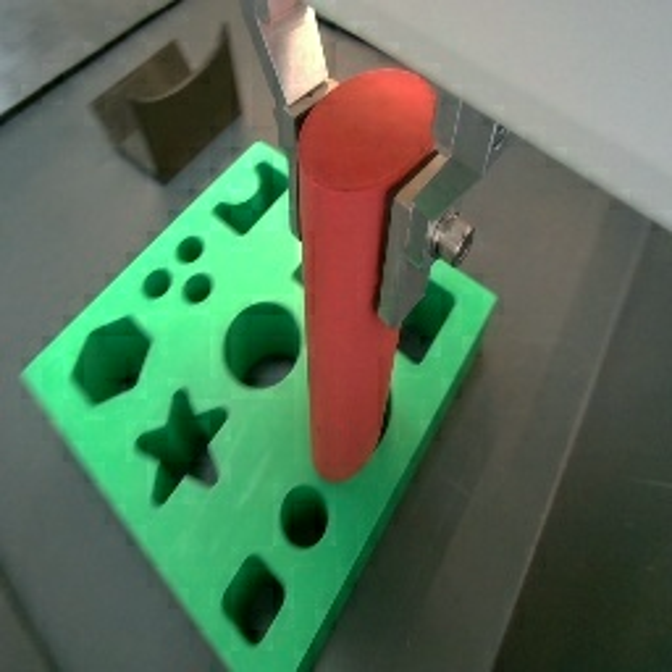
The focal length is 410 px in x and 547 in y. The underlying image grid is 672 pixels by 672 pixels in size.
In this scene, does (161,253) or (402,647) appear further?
(161,253)

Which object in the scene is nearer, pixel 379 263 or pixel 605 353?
pixel 379 263

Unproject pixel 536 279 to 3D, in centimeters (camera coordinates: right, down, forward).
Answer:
(17.8, -3.8, 34.8)

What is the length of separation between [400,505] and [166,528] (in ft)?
0.473

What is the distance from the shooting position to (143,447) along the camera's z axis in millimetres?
252

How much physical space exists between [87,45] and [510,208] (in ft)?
1.794

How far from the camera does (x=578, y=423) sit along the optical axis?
290 mm

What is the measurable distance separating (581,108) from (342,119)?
0.244ft

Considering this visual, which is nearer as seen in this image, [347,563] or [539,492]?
[347,563]

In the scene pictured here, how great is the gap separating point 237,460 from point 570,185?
368 millimetres

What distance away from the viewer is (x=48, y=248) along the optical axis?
0.393 meters

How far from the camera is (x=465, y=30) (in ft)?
0.220

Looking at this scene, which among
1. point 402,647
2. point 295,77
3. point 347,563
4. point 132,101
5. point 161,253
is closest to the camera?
point 295,77

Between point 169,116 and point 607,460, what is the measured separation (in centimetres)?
42.9

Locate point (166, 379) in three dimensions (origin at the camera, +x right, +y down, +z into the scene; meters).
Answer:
(-0.104, 0.020, 0.264)

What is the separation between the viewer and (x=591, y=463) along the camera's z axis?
0.275 m

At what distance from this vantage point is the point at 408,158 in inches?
4.52

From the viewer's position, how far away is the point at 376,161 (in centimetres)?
11.5

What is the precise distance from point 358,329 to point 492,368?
8.02 inches

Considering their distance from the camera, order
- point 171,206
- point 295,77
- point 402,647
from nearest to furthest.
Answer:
point 295,77 < point 402,647 < point 171,206

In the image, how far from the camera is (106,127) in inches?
17.25

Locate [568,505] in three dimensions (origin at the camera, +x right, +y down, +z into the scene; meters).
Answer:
(0.155, 0.081, 0.263)

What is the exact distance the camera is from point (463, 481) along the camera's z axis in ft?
0.908
